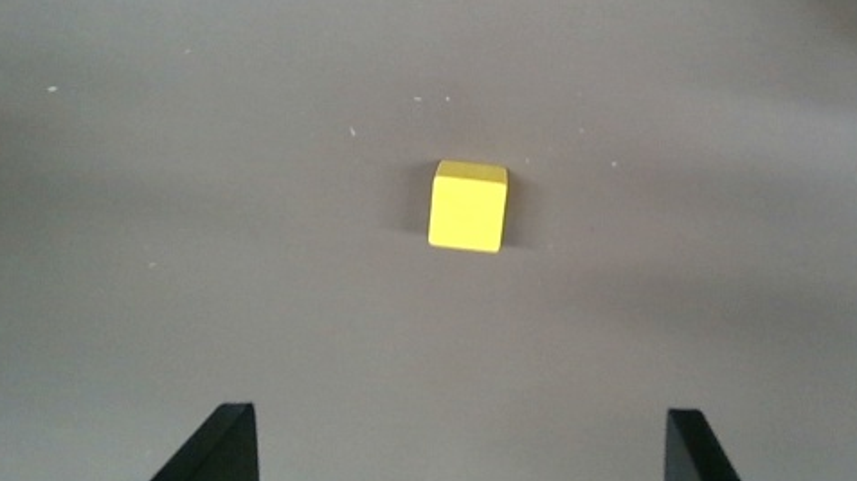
What is the distance between the camera and the block in mm? Leave out the unit.
480
The block: how wide in mm? Leave out the unit.
54
